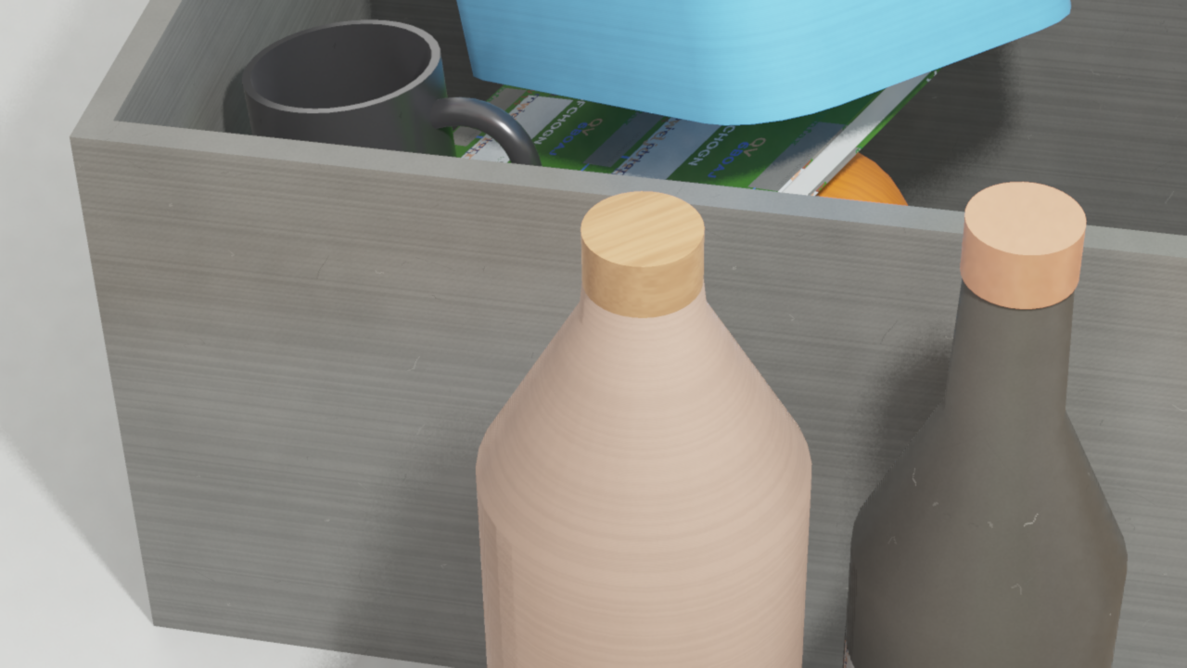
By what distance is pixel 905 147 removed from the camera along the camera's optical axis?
1.139 meters

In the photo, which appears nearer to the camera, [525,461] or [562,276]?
[525,461]

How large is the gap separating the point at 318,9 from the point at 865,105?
0.868 ft

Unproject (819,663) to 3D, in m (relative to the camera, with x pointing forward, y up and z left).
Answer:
(0.929, -0.114, -0.078)

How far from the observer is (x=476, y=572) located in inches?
36.77

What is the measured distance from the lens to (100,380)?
42.95 inches

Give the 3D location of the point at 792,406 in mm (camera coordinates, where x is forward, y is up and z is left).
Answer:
(856, -23, -63)

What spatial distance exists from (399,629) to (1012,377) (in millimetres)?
339

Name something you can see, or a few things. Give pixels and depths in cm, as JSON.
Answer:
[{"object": "bottle", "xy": [995, 476], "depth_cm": 70.4}]

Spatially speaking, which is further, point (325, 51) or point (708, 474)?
point (325, 51)

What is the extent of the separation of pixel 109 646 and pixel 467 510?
0.156 m

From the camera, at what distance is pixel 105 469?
1.050 m

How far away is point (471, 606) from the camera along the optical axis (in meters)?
0.945

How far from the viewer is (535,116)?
40.76 inches

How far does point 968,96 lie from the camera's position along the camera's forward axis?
1116 millimetres

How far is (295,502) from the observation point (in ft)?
3.049

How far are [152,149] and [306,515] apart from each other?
0.156m

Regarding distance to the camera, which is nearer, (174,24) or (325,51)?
(174,24)
